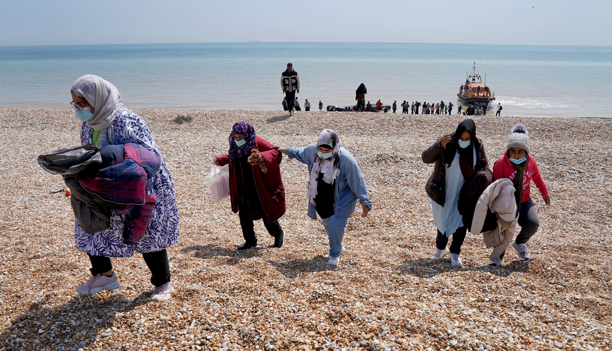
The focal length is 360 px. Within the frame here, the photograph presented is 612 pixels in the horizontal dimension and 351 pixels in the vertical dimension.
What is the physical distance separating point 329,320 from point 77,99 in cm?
235

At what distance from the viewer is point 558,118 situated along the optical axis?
12.0 m

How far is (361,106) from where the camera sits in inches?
637

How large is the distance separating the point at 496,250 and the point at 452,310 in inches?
55.3

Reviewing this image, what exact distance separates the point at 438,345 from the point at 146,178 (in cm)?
225

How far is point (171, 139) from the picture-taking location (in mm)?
10531

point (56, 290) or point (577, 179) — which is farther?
point (577, 179)

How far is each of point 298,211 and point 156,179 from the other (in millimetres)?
3705

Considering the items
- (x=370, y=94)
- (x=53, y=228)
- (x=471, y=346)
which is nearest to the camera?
(x=471, y=346)

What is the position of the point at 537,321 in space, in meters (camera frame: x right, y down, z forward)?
(1.77, 1.12, 2.77)

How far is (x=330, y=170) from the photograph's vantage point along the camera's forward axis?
3.72 m

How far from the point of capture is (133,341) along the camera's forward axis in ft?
7.98

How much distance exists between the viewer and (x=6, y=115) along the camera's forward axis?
1362 centimetres

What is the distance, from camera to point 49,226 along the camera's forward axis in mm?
4941

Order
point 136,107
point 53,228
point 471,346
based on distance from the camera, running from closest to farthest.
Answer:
point 471,346, point 53,228, point 136,107

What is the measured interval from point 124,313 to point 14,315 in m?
0.81

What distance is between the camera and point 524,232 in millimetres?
3965

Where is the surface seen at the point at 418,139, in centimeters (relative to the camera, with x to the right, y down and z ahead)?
(318, -102, 1027)

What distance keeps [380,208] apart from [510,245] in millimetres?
2105

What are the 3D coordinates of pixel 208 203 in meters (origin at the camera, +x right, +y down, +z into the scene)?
(-1.71, 0.50, 6.35)

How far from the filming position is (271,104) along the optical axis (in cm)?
2664

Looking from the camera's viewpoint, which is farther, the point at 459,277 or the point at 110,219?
the point at 459,277

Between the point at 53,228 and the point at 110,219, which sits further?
the point at 53,228
